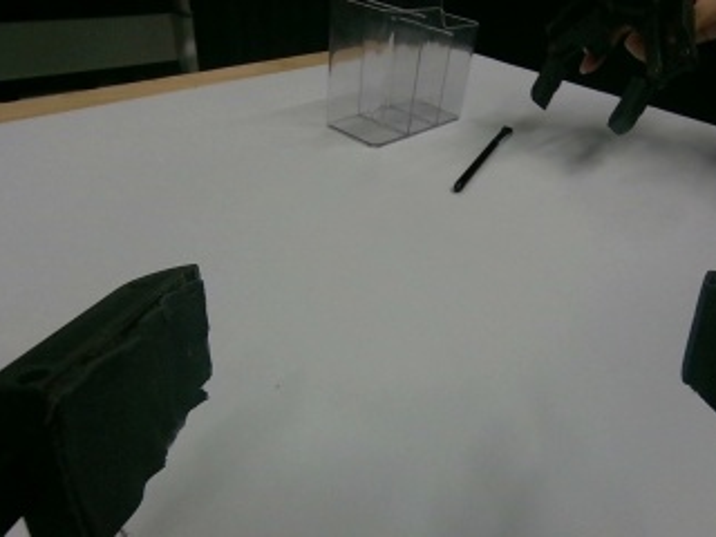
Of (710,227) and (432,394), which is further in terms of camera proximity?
(710,227)

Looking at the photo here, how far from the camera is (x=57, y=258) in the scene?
10.08 inches

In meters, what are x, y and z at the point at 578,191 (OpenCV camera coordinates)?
(0.171, -0.060, 0.363)

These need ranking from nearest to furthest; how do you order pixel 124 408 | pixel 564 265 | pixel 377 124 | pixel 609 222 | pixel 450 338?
pixel 124 408 → pixel 450 338 → pixel 564 265 → pixel 609 222 → pixel 377 124

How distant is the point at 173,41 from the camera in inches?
70.85

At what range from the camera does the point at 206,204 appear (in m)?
0.31

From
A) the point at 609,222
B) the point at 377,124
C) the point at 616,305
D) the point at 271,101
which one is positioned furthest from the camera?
the point at 271,101

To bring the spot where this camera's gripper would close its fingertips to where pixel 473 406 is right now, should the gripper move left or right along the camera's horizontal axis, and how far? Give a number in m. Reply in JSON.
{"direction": "right", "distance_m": 0.028}

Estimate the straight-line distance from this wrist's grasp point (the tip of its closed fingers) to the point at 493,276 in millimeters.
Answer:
166

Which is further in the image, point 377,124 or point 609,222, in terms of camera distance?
point 377,124

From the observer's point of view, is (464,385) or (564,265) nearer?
(464,385)

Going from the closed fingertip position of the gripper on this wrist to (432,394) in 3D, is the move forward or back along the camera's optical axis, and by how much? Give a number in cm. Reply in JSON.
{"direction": "forward", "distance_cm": 8.8}

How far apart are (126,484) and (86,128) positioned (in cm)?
37.8

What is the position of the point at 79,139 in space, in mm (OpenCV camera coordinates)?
(-198, -92, 364)

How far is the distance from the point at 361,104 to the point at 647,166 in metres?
0.26

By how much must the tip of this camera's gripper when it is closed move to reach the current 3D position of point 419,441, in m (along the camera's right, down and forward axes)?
(0.004, 0.058, 0.070)

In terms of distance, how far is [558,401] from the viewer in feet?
0.66

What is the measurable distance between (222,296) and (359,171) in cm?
16.1

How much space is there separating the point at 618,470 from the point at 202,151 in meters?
0.33

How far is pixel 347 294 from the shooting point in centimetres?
24.9

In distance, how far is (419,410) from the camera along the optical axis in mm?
193

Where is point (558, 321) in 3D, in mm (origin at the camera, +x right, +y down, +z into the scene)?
(103, 27, 242)

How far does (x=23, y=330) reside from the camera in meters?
0.22

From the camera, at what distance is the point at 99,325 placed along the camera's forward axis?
0.07 m

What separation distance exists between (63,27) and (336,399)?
6.075 ft

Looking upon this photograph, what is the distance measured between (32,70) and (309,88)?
5.019 feet

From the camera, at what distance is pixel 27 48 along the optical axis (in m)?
1.57
